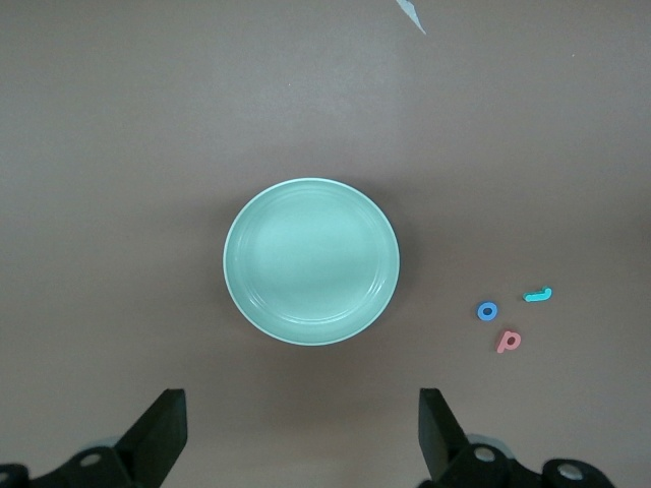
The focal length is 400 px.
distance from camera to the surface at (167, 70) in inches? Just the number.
16.1

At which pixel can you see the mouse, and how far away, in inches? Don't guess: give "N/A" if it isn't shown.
N/A

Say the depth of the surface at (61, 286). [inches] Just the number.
18.4

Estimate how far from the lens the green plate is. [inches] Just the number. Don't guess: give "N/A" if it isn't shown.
18.3

